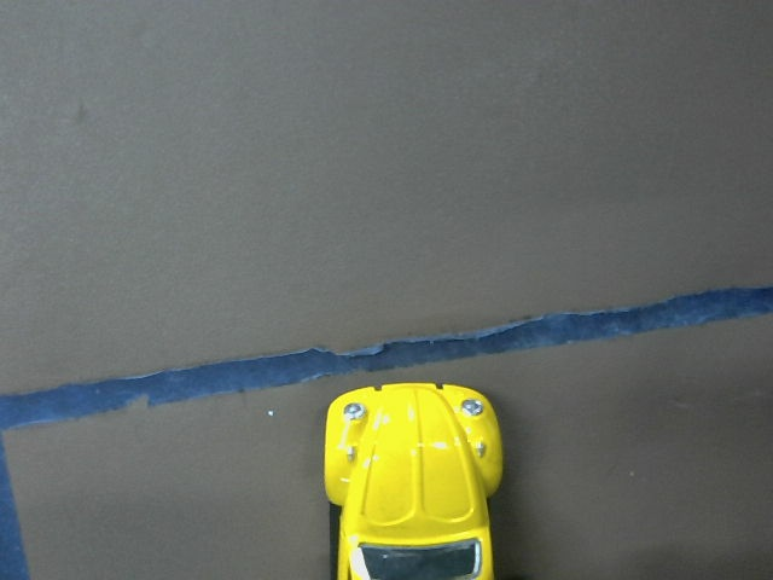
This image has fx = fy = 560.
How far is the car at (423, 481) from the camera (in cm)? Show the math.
Actual size: about 4.6 cm
Edge pixels: (325, 481), (499, 481)
Size in pixels = 499 - 325 = 174 px
Distance = focal length * actual size / size in pixels = 560 * 4.6 / 174 = 14.8 cm
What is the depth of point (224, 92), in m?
0.16
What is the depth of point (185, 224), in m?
0.16
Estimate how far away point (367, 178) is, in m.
0.16
